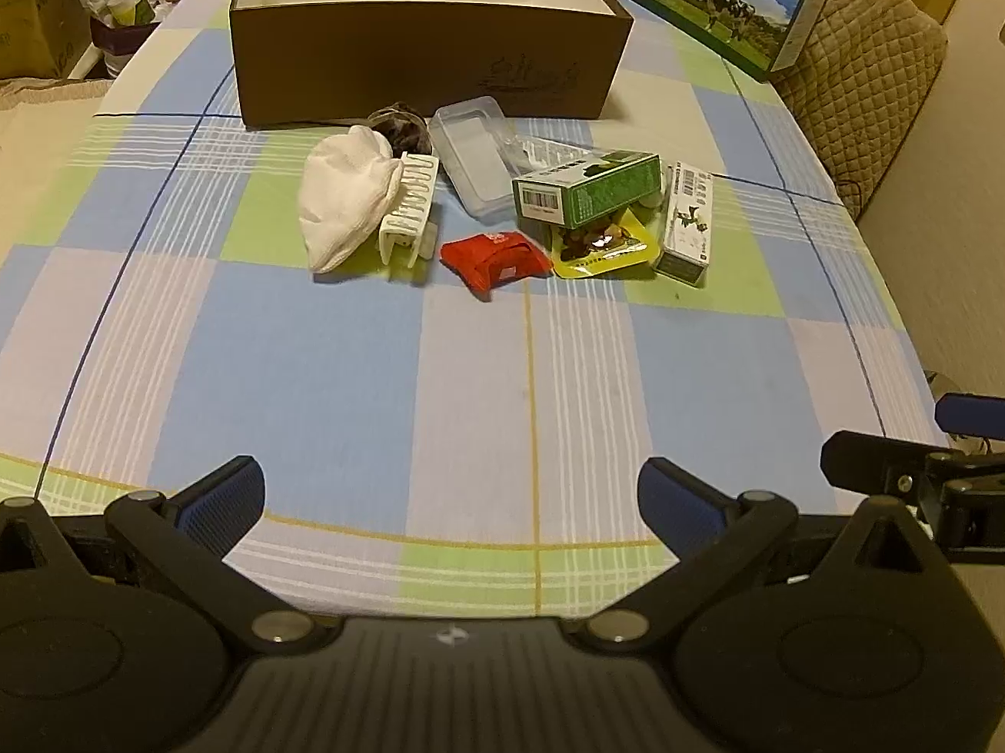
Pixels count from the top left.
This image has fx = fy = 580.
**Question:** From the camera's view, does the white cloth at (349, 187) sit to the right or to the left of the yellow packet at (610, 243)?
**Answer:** left

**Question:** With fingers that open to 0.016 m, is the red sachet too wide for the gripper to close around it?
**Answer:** yes

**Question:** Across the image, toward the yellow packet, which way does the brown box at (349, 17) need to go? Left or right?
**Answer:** right

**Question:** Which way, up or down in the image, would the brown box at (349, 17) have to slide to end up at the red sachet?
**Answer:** down

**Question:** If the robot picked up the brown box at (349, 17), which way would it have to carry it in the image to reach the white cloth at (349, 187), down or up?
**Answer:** down

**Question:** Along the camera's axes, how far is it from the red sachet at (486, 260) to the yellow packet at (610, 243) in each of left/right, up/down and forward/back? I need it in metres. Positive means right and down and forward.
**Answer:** (0.093, -0.017, 0.030)

